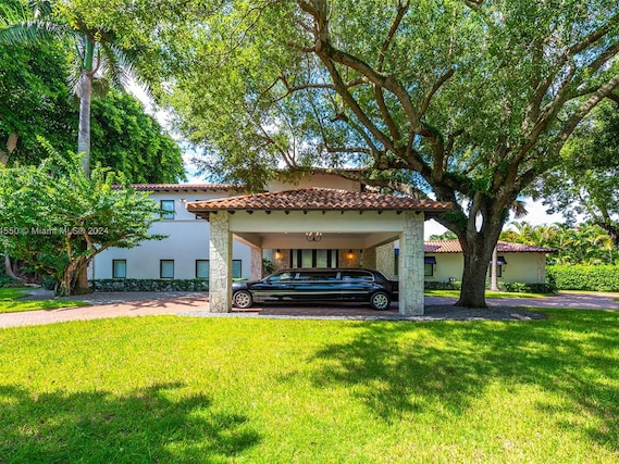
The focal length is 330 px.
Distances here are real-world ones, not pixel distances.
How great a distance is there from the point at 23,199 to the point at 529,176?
18068 millimetres

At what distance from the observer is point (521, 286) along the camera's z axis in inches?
889

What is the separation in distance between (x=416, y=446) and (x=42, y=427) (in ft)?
12.9

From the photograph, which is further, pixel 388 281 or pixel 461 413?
pixel 388 281

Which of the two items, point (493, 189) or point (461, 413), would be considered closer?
point (461, 413)

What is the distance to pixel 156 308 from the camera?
1216cm

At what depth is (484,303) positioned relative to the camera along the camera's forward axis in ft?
38.6

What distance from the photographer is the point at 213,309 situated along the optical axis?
1079 centimetres

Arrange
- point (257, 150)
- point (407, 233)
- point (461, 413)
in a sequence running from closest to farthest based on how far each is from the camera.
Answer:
1. point (461, 413)
2. point (407, 233)
3. point (257, 150)

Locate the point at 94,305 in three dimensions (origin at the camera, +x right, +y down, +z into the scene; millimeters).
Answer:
(-8233, 2836, 12786)

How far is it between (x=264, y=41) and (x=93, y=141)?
19181 millimetres

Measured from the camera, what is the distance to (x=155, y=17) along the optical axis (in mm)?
6958

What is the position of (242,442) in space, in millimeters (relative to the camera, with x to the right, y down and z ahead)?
(-665, 2091, 3270)

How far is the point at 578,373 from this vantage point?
522cm

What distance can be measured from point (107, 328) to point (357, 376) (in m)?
6.78

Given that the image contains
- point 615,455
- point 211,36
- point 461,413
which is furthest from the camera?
point 211,36

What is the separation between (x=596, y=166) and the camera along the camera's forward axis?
46.7 ft

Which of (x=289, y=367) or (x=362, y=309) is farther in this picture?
(x=362, y=309)

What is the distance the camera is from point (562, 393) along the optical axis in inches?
174

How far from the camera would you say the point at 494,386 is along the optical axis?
15.4 ft

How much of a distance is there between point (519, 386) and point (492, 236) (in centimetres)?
763

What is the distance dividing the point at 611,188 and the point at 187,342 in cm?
1846

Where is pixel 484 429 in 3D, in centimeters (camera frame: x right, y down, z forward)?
(190, 215, 351)
